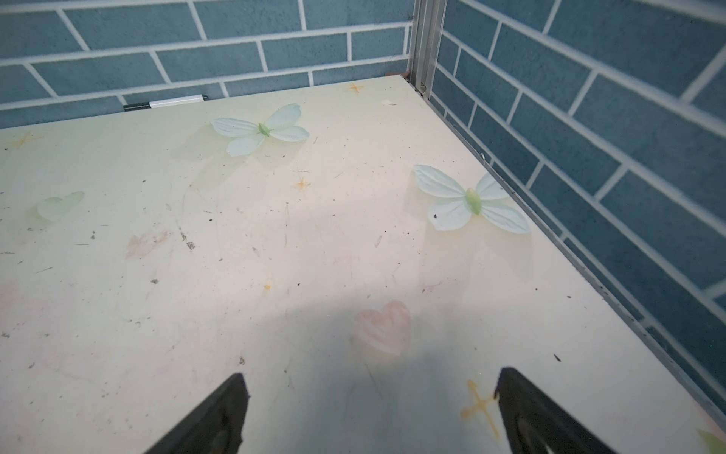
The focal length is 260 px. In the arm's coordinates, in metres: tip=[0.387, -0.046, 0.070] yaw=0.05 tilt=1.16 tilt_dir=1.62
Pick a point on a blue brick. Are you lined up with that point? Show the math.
Blue brick: at (603, 112)
Spot straight below the gripper: (364, 405)
Error right in the image ≈ 0.190 m
Error up in the image ≈ 0.179 m
Image right, in the arm's axes = (cos(yaw), sin(yaw)) = (cos(0.05), sin(0.05)) = (0.999, 0.050)
Image up, in the arm's axes = (-sin(yaw), cos(yaw)) = (-0.050, 0.999)
Move = error right · image right + error up · image up = 0.190 · (0.999, 0.050) + 0.179 · (-0.050, 0.999) = (0.181, 0.188) m
Goal = tip + move = (0.387, -0.046) + (0.181, 0.188) = (0.568, 0.142) m
Distance to move = √(0.181² + 0.188²) = 0.261 m
Lined up (within 0.02 m)? 0.261 ≥ 0.02, so no
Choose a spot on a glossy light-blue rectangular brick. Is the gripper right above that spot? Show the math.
Glossy light-blue rectangular brick: at (119, 71)
Spot straight below the gripper: (364, 405)
Error right in the image ≈ -0.295 m
Error up in the image ≈ 0.307 m
Image right, in the arm's axes = (cos(yaw), sin(yaw)) = (cos(0.05), sin(0.05)) = (0.999, 0.050)
Image up, in the arm's axes = (-sin(yaw), cos(yaw)) = (-0.050, 0.999)
Move = error right · image right + error up · image up = -0.295 · (0.999, 0.050) + 0.307 · (-0.050, 0.999) = (-0.310, 0.292) m
Goal = tip + move = (0.387, -0.046) + (-0.310, 0.292) = (0.077, 0.246) m
Distance to move = √((-0.310)² + 0.292²) = 0.426 m
Lined up (within 0.02 m)? 0.426 ≥ 0.02, so no
